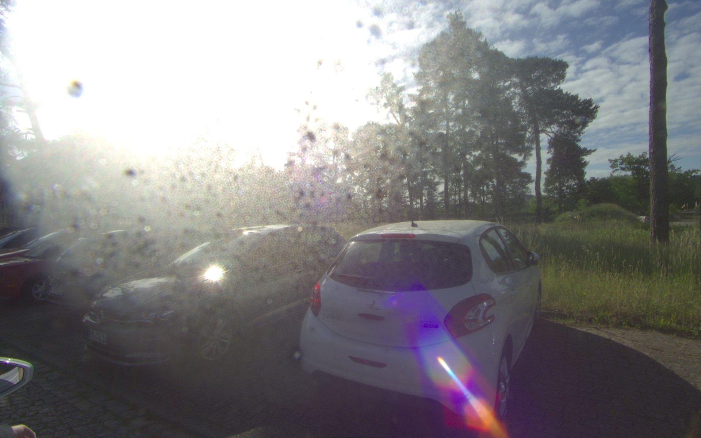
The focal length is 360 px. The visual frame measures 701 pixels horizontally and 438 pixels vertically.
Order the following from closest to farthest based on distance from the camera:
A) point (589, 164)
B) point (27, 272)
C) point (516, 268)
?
1. point (516, 268)
2. point (27, 272)
3. point (589, 164)

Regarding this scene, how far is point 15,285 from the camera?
6757 mm

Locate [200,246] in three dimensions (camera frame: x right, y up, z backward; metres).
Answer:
(-2.22, -0.29, -5.29)

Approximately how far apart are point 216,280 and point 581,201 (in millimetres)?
88062

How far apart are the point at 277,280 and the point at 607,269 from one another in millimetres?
6817

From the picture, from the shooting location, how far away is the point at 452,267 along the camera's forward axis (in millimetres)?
2595

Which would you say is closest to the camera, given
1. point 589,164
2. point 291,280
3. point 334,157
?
point 291,280

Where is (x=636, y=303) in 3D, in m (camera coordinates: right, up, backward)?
(4.04, -1.06, -5.06)

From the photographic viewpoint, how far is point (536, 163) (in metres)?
41.1

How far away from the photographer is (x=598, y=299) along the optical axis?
17.8ft

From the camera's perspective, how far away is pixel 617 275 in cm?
706

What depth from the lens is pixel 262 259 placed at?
4.41 m

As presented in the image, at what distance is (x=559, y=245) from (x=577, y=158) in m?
35.3

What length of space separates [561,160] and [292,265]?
42.7 meters

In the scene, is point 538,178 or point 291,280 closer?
point 291,280

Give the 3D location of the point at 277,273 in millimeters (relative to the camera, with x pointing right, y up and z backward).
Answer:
(-968, -605, -4741)

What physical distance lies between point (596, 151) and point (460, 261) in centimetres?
4508

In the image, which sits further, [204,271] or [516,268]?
[204,271]

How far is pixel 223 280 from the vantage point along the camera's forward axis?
407 cm

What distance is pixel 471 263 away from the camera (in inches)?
104

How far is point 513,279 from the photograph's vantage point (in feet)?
10.0

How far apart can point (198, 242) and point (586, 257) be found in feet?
28.9

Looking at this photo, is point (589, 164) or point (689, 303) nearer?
point (689, 303)
